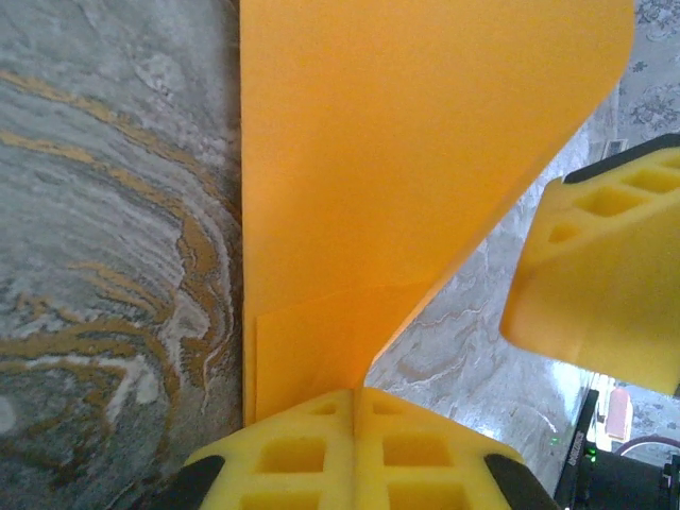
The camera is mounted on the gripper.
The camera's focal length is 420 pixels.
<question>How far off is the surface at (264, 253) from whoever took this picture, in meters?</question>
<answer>approximately 0.078 m</answer>
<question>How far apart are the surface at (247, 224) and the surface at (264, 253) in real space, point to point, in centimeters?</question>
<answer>approximately 0.6 cm</answer>
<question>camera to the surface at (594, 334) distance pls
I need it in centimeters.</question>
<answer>approximately 7.8 cm</answer>
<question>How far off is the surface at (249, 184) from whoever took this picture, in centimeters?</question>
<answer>approximately 7.4 cm</answer>
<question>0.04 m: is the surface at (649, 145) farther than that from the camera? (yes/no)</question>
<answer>yes</answer>
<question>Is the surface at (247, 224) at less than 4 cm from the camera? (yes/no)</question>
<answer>no</answer>
